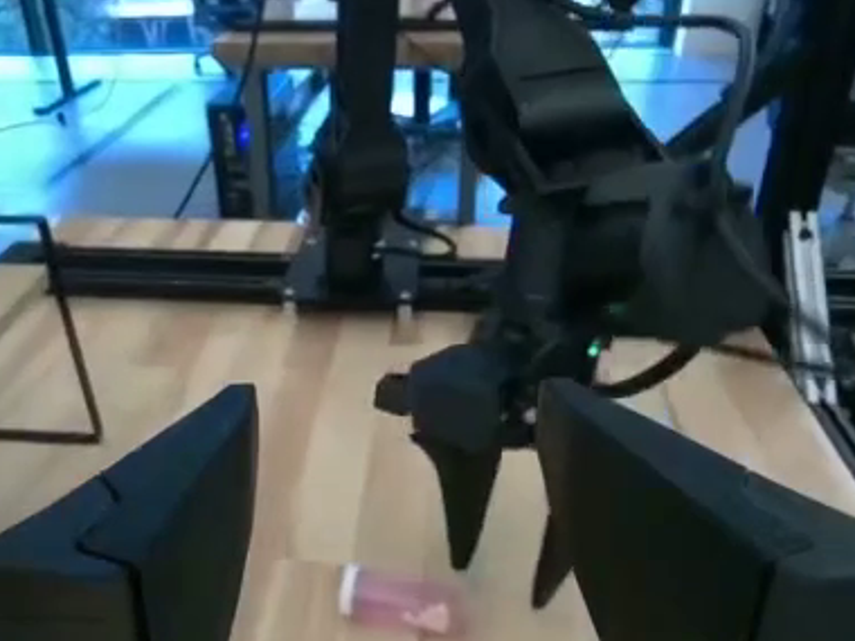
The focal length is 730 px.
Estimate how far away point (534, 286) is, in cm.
35.9
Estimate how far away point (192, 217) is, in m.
2.857
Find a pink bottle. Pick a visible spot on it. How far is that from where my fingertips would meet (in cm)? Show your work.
Where the fingertips would meet: at (396, 415), depth ≈ 11.0 cm
Pink bottle: at (383, 599), depth ≈ 41.4 cm
Forward = object depth - fingertip depth = 41.4 - 11.0 = 30.4 cm
Right of the fingertips ≈ 2.1 cm
Down from the fingertips ≈ 15.9 cm
Straight-line distance = √(forward² + right² + down²) = √(30.4² + 2.1² + 15.9²) = 34.4 cm
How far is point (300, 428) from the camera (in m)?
0.549
